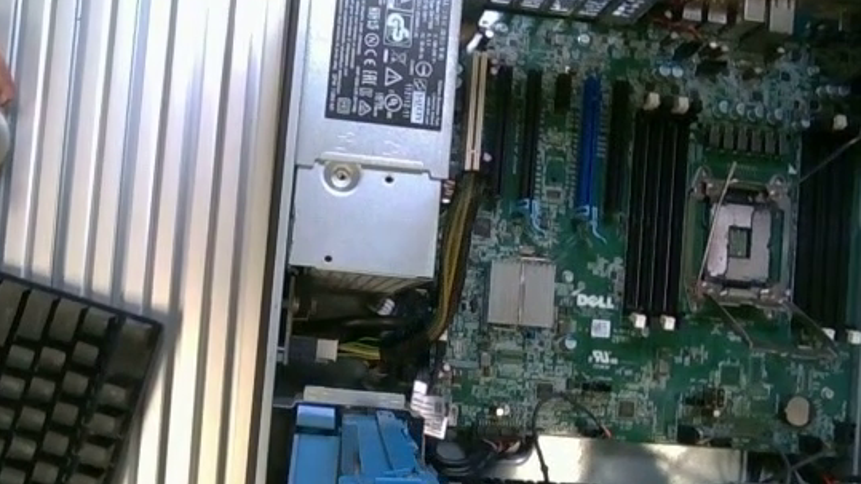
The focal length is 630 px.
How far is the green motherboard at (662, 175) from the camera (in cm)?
43.1
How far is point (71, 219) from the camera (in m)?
0.424
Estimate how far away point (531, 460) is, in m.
0.423
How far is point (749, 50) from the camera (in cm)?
43.6
